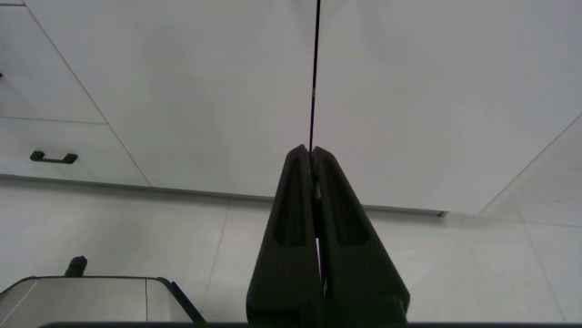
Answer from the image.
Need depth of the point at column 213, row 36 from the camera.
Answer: Roughly 375 millimeters from the viewpoint.
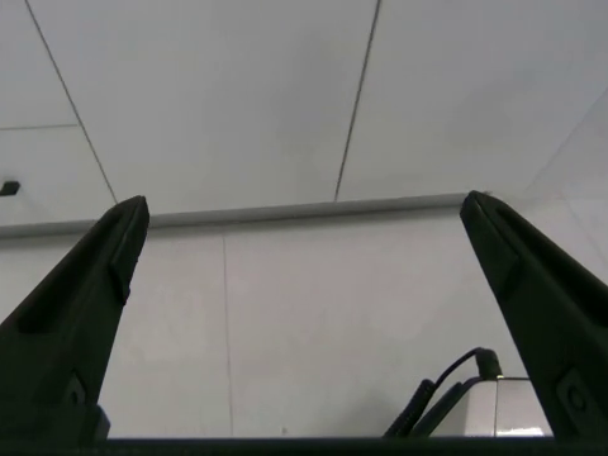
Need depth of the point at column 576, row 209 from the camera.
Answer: Roughly 951 millimeters from the viewpoint.
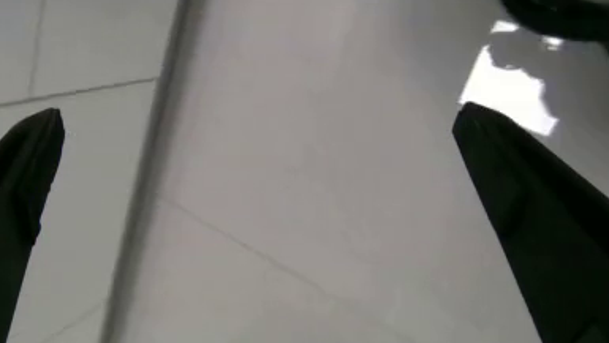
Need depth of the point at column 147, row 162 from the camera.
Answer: Roughly 652 millimeters from the viewpoint.
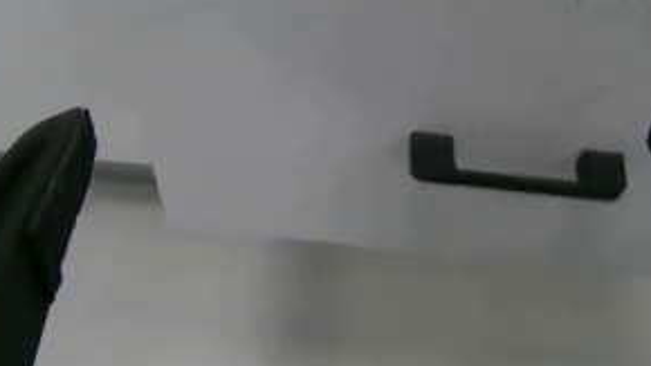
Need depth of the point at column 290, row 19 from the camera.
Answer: Roughly 290 millimeters from the viewpoint.
